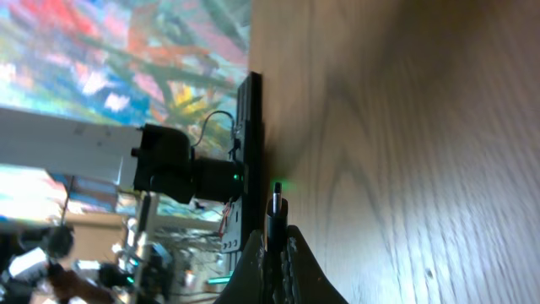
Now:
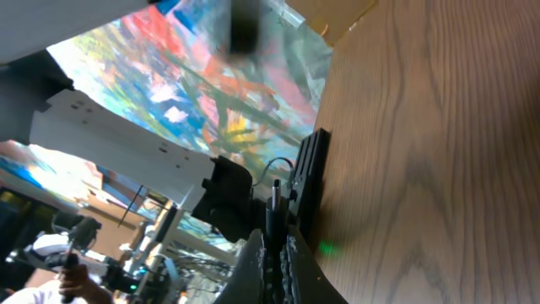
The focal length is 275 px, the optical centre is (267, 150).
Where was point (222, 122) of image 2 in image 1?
[167, 96]
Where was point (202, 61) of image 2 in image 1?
[122, 35]
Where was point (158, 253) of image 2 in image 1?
[145, 242]
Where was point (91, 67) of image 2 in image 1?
[0, 73]
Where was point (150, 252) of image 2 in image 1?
[137, 243]
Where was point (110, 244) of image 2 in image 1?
[102, 250]
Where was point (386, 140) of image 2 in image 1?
[306, 64]
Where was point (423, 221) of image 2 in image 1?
[345, 129]
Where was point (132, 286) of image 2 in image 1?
[128, 279]
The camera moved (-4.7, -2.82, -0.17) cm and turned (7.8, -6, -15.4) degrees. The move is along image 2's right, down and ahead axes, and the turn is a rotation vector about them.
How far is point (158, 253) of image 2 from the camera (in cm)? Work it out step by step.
Match in image 1: (145, 242)
Lens distortion: small
With the camera's turn undone = (145, 242) rotated by (-7.8, 6, 15.4) degrees = (148, 247)
Shift in x = 148 - 158 = -10 px
Pixels from centre = 148 - 267 = -119 px
Depth = (focal length * move right - pixels from centre * move ahead) / shift = (275 * (-4.7) - (-119) * (-0.17)) / (-10) = (-1292.5 - 20.23) / (-10) = -1312.73 / (-10) = 131.3 cm
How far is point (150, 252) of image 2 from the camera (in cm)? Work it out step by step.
Match in image 1: (137, 243)
Lens distortion: small
With the camera's turn undone = (137, 243) rotated by (-7.8, 6, 15.4) degrees = (141, 246)
Shift in x = 141 - 150 = -9 px, too small to triangulate
Estimated depth ~ 139.3 cm
